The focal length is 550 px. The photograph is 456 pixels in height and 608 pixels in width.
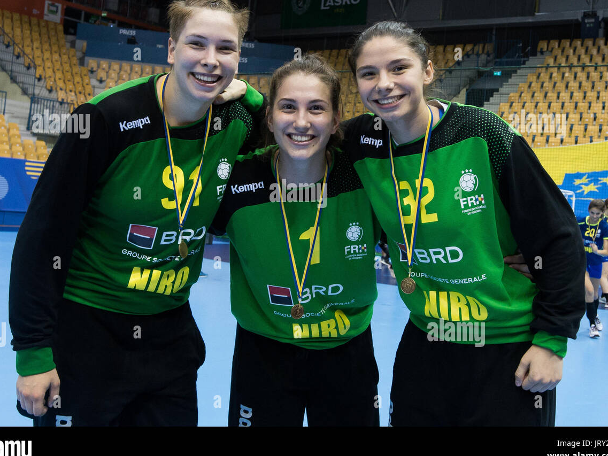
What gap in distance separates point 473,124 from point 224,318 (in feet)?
16.0

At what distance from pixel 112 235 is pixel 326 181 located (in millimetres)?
865

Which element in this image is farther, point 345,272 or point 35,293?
point 345,272

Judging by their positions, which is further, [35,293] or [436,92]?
[436,92]

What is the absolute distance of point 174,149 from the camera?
205cm

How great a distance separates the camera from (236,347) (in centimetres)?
234

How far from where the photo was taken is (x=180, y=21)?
204cm

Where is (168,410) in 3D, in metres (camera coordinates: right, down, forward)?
(-0.52, 0.70, 2.10)

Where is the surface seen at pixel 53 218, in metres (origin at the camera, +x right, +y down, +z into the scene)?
(-0.83, -0.03, 1.80)

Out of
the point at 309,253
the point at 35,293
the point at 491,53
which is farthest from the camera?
the point at 491,53

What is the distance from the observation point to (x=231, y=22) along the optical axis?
203 cm

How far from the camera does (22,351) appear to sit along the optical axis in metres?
1.79

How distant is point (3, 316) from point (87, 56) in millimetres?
16711

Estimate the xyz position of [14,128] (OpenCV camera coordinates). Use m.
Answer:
(-7.74, -2.68, 14.54)

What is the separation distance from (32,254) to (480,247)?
1.49m

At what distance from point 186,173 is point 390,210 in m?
0.78

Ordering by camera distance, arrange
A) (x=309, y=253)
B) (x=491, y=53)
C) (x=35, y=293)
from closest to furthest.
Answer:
(x=35, y=293) → (x=309, y=253) → (x=491, y=53)

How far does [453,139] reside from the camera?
1922 mm

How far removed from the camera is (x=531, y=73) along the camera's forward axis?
16.3 meters

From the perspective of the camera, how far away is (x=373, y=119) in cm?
219

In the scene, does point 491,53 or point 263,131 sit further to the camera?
point 491,53

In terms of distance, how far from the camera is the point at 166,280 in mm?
2086

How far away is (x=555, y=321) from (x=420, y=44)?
1.09 metres
